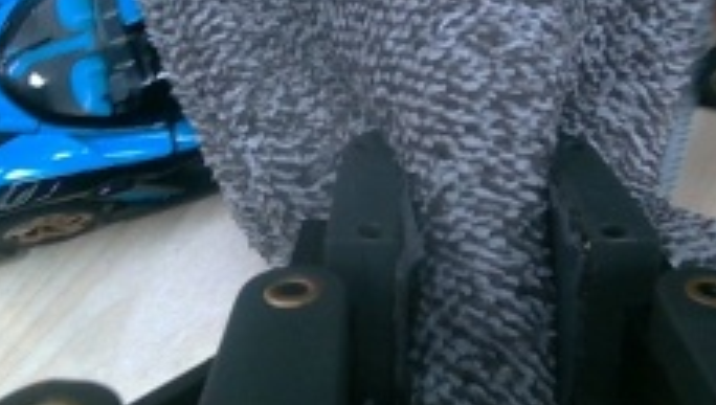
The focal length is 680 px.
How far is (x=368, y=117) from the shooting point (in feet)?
0.316

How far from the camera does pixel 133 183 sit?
14.2 cm

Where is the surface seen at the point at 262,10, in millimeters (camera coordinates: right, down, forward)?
(-15, -30, 104)

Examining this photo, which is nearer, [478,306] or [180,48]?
[478,306]

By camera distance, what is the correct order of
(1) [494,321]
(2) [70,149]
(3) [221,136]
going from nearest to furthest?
(1) [494,321] → (3) [221,136] → (2) [70,149]

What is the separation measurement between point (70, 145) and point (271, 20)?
0.057m

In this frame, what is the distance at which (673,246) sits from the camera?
91 millimetres

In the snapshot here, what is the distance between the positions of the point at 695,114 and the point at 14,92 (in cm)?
15.6

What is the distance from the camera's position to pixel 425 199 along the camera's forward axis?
87 millimetres

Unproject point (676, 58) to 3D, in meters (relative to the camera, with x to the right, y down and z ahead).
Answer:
(0.044, -0.020, 0.089)

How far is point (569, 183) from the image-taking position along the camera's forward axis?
0.081 m

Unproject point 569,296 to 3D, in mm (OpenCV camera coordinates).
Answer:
(24, 10, 75)

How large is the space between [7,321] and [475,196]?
0.115 meters

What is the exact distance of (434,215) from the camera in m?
0.086

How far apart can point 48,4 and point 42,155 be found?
1.32 inches

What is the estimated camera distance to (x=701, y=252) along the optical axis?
0.292ft

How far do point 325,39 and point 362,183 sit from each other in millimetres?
27

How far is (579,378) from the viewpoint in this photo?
0.248 ft

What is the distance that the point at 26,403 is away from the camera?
6.1 cm

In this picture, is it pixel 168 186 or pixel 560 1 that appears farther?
pixel 168 186

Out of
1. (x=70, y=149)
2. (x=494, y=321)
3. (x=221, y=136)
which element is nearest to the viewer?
(x=494, y=321)

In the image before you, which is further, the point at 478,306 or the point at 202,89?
the point at 202,89

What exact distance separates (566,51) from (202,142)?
5.5 centimetres
